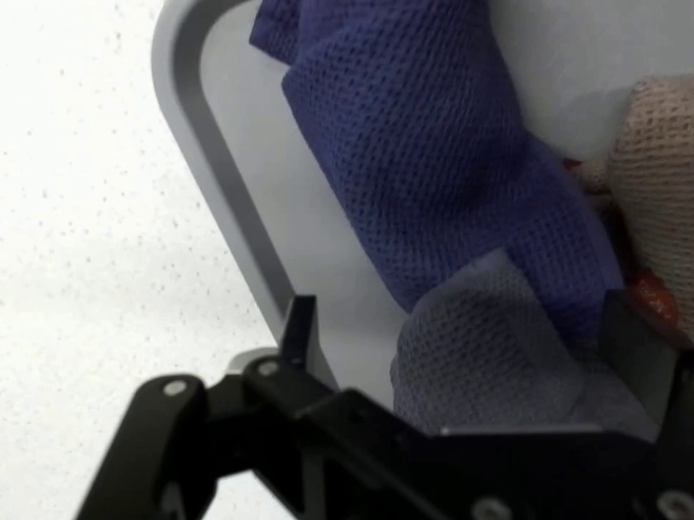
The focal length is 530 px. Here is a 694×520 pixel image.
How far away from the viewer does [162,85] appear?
0.902 ft

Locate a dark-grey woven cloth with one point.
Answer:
(489, 354)

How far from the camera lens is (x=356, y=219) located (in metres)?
0.23

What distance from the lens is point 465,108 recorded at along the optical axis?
0.21 metres

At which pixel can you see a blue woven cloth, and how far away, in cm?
(414, 145), 21.1 cm

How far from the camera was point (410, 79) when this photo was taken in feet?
0.65

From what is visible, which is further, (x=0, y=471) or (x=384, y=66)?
(x=0, y=471)

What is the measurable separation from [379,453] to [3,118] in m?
0.32

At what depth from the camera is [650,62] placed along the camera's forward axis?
26.2 centimetres

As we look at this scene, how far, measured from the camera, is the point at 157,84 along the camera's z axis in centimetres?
27.6

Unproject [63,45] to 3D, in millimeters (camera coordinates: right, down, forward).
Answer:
(-153, -116, 288)

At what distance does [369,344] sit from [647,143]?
0.20 metres

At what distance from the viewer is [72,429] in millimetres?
406

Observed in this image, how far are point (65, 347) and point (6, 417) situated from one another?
0.09m

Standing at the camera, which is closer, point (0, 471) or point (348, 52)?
point (348, 52)

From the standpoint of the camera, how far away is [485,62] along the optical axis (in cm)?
21.2

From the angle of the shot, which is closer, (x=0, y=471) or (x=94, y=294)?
(x=94, y=294)

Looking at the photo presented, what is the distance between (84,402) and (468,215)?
32.1cm

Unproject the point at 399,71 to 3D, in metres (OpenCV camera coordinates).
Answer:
(0.020, -0.071, 0.198)
